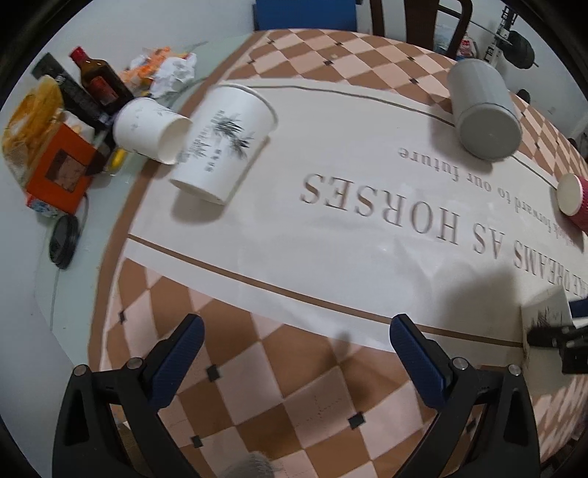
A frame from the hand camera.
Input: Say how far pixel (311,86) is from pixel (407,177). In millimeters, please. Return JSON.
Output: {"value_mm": 166}
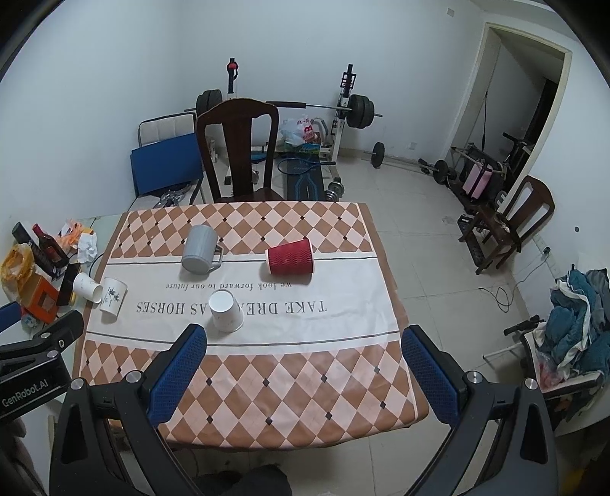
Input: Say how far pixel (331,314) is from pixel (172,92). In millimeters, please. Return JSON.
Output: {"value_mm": 2130}
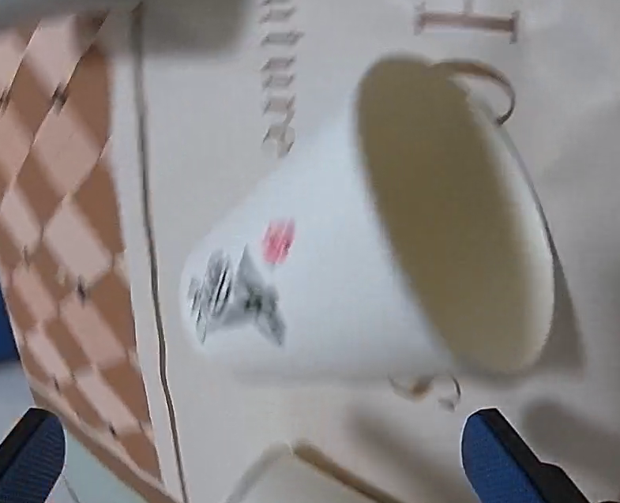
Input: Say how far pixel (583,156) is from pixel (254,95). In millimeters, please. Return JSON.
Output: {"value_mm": 111}
